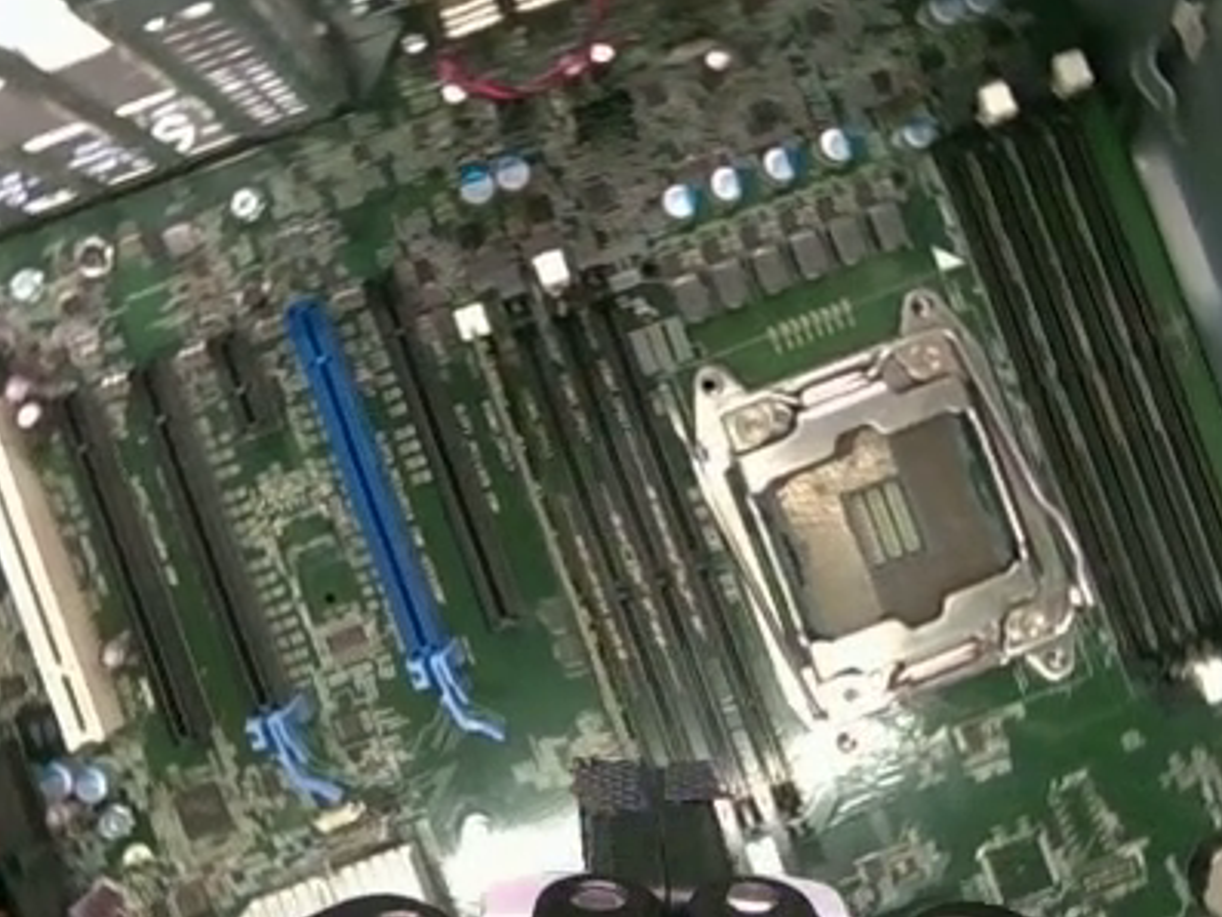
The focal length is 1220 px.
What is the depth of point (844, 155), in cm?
29.8
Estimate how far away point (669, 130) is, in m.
0.31
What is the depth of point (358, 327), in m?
0.30
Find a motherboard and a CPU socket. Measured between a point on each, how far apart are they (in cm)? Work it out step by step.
Motherboard: at (718, 401), depth ≈ 30.2 cm
CPU socket: at (894, 530), depth ≈ 30.2 cm
Difference across the image ≈ 5.4 cm
Depth difference = 30.2 - 30.2 = 0.0 cm
Distance = √(difference across the image² + depth difference²) = √(5.4² + 0.0²) = 5.4 cm
